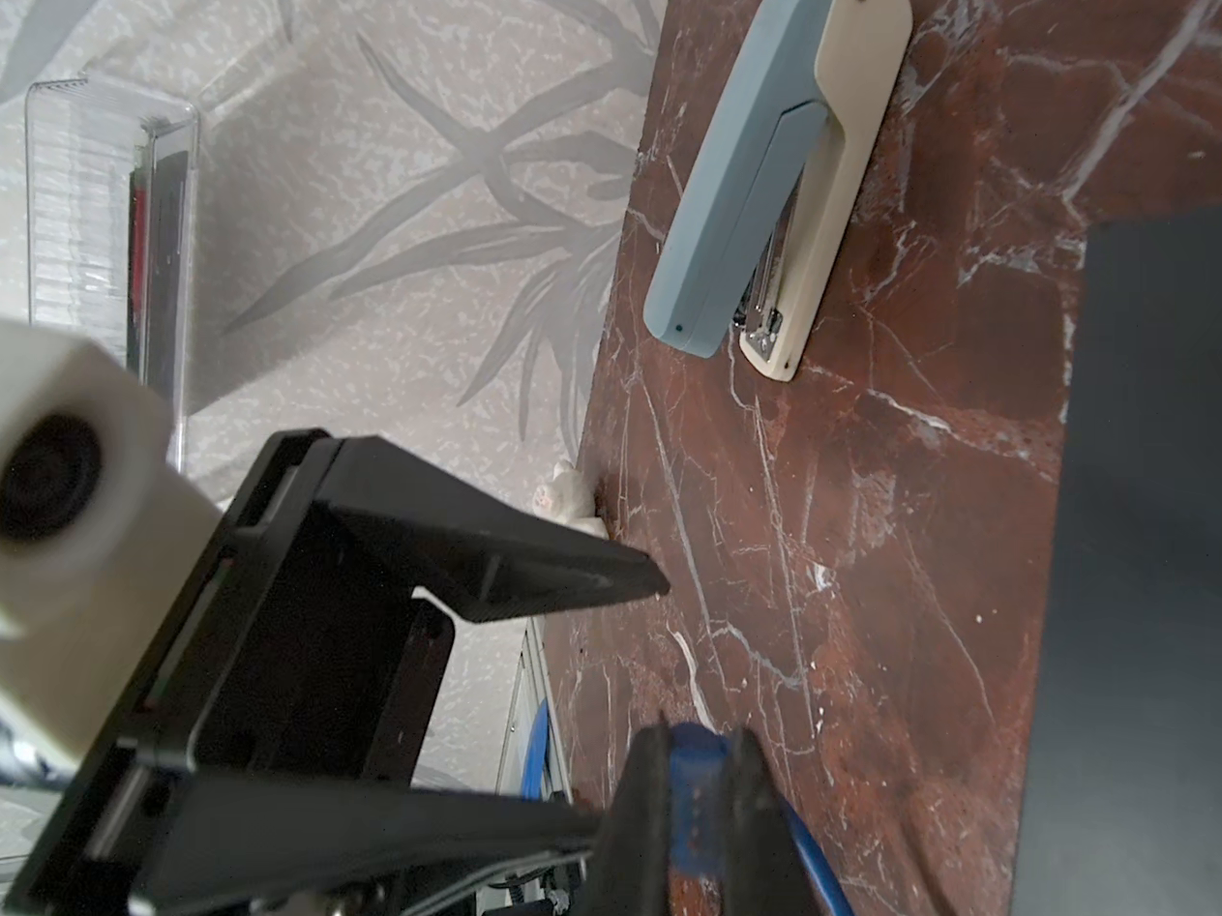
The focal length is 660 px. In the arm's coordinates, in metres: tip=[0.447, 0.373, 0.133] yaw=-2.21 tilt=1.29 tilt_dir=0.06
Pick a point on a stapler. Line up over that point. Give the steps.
Stapler: at (764, 210)
Spot straight below the gripper: (1109, 720)
Offset right in the picture ≈ -0.088 m
Offset up in the picture ≈ 0.162 m
Picture right, in the arm's axes = (cos(yaw), sin(yaw)) = (cos(-2.21), sin(-2.21)) = (-0.597, -0.803)
Picture up, in the arm's axes = (-sin(yaw), cos(yaw)) = (0.803, -0.597)
Move = offset right * picture right + offset up * picture up = -0.088 * (-0.597, -0.803) + 0.162 * (0.803, -0.597) = (0.183, -0.026) m
Target = tip + move = (0.447, 0.373) + (0.183, -0.026) = (0.630, 0.347) m
Length of the move = sqrt(0.183^2 + (-0.026)^2) = 0.185 m
Lined up to begin with (within 0.02 m)? 0.185 >= 0.02, so no
